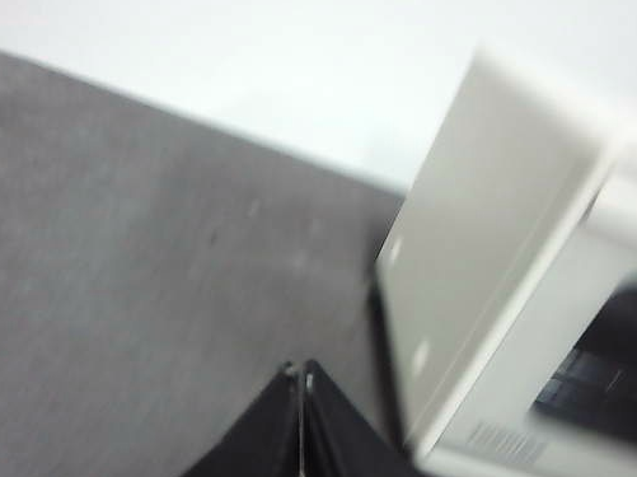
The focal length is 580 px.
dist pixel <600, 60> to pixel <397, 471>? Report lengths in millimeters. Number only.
730
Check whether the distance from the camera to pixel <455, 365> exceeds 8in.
Yes
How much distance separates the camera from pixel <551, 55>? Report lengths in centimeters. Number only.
68.4
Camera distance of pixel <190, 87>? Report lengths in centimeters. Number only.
68.1
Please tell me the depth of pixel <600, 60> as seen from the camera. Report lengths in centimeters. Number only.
69.0
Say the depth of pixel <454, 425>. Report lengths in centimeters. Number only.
29.6
